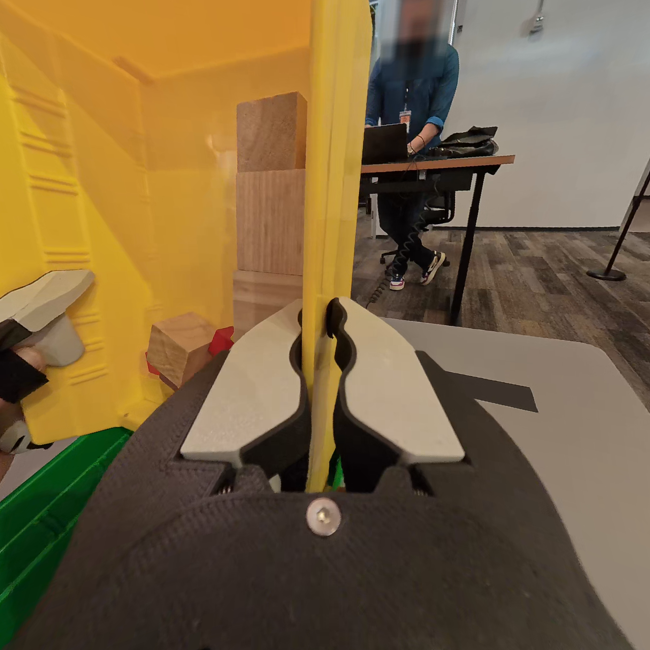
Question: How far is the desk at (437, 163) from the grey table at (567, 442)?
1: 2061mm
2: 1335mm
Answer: 2: 1335mm

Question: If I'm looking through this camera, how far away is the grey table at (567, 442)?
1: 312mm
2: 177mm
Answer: 1: 312mm

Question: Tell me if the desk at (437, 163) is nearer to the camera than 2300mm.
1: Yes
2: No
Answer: 1: Yes

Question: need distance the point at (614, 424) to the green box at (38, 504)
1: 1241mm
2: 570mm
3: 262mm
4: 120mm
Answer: 2: 570mm

